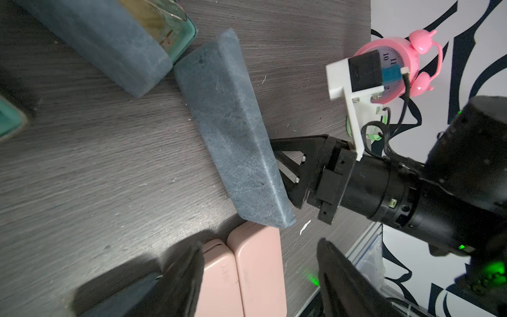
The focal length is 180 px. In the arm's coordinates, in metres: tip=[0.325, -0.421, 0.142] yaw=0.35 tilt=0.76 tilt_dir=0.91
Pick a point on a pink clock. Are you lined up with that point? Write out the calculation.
Pink clock: at (400, 52)
Where the gripper would land, going straight down: (186, 196)
Gap right in the image ≈ 0.304 m
Gap up in the image ≈ 0.181 m
Image right, in the arm's axes = (cos(yaw), sin(yaw)) = (cos(0.35), sin(0.35)) = (0.939, 0.343)
Image up, in the arm's axes = (-sin(yaw), cos(yaw)) = (-0.343, 0.939)
Move = gap right · image right + gap up · image up = 0.304 · (0.939, 0.343) + 0.181 · (-0.343, 0.939) = (0.223, 0.274) m
Target = tip + move = (0.325, -0.421) + (0.223, 0.274) = (0.548, -0.147) m
Distance to move = √(0.223² + 0.274²) = 0.353 m
Lined up (within 0.02 m)? 0.353 ≥ 0.02, so no
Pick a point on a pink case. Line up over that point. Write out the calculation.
Pink case: at (254, 245)
Where the gripper would land, going straight down: (186, 196)
Gap right in the image ≈ 0.068 m
Gap up in the image ≈ -0.064 m
Image right, in the arm's axes = (cos(yaw), sin(yaw)) = (cos(0.35), sin(0.35)) = (0.939, 0.343)
Image up, in the arm's axes = (-sin(yaw), cos(yaw)) = (-0.343, 0.939)
Move = gap right · image right + gap up · image up = 0.068 · (0.939, 0.343) + (-0.064) · (-0.343, 0.939) = (0.086, -0.037) m
Target = tip + move = (0.325, -0.421) + (0.086, -0.037) = (0.411, -0.458) m
Distance to move = √(0.086² + (-0.037)²) = 0.094 m
Lined up before the move (within 0.02 m)? 0.094 ≥ 0.02, so no
